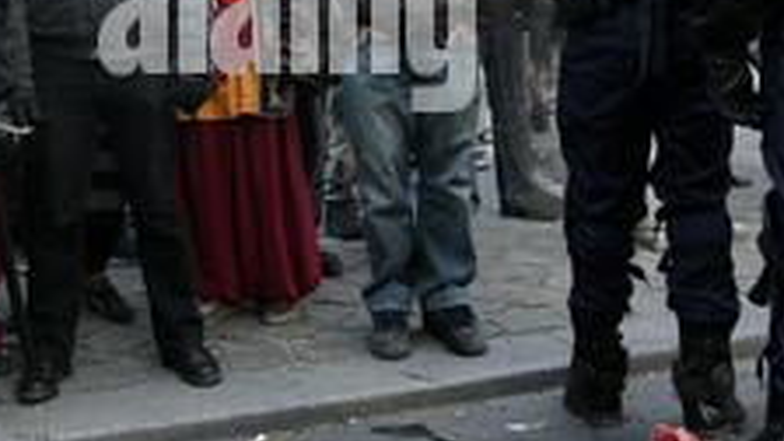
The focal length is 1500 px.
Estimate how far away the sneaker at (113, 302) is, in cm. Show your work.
Opposite edges: (91, 276), (130, 325)
Actual size across the view ≈ 25.6 cm
Size in the image = √((130 − 91)² + (325 − 276)²) = 63 px
Distance = focal length × actual size / size in the image = 1500 × 25.6 / 63 = 609.5 cm
